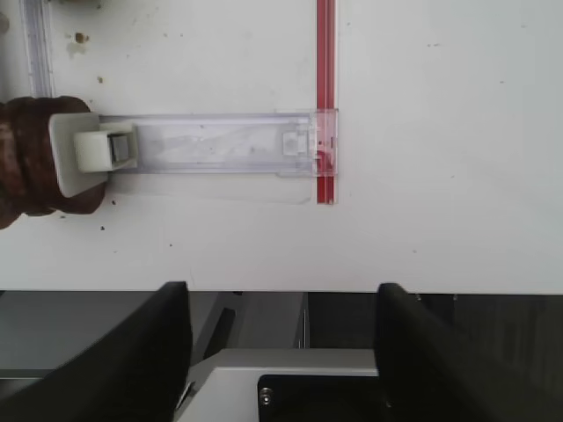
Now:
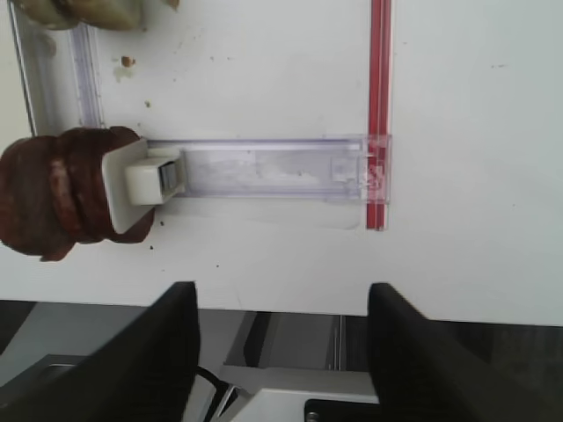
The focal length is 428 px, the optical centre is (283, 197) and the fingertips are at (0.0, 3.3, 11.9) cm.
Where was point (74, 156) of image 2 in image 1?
[21, 121]
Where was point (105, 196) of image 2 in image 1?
[52, 158]
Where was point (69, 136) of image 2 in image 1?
[17, 103]
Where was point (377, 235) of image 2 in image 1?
[328, 209]
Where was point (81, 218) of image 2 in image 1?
[27, 182]
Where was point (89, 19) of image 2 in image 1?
out of view
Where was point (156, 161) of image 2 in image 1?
[106, 130]
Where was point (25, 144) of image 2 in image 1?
out of view
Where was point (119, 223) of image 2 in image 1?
[66, 187]
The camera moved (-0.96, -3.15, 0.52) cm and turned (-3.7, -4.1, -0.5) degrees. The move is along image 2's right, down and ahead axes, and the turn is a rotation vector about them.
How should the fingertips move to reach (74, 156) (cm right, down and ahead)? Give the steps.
In image 1: (21, 121)
Lens distortion: small
With the camera's turn undone = (21, 121) rotated by (3.7, 4.1, 0.5) degrees = (59, 94)
Disparity in y = 94 - 156 = -62 px
Pixels from centre = 94 - 197 = -103 px
Depth = (focal length × move down - pixels from centre × move ahead) / disparity = (428 × (-3.15) - (-103) × 0.52) / (-62) = (-1348.2 - (-53.56)) / (-62) = -1294.64 / (-62) = 20.9 cm
Right of the camera = (x - centre x) × depth / focal length = (74 - 283) × 20.9 / 428 = -10.2 cm
Down from the camera = (y - centre y) × depth / focal length = (156 - 197) × 20.9 / 428 = -2.0 cm
Offset = (right, down, depth) - fingertips = (-10.2, -2.0, 20.9) - (0.0, 3.3, 11.9) = (-10.2, -5.3, 9.0) cm
Between the fingers? no
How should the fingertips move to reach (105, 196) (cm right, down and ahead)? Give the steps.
In image 1: (52, 158)
Lens distortion: small
With the camera's turn undone = (52, 158) rotated by (3.7, 4.1, 0.5) degrees = (89, 130)
Disparity in y = 130 - 196 = -66 px
Pixels from centre = 130 - 197 = -67 px
Depth = (focal length × move down - pixels from centre × move ahead) / disparity = (428 × (-3.15) - (-67) × 0.52) / (-66) = (-1348.2 - (-34.84)) / (-66) = -1313.36 / (-66) = 19.9 cm
Right of the camera = (x - centre x) × depth / focal length = (105 - 283) × 19.9 / 428 = -8.3 cm
Down from the camera = (y - centre y) × depth / focal length = (196 - 197) × 19.9 / 428 = 0.0 cm
Offset = (right, down, depth) - fingertips = (-8.3, 0.0, 19.9) - (0.0, 3.3, 11.9) = (-8.3, -3.3, 8.0) cm
Between the fingers? no
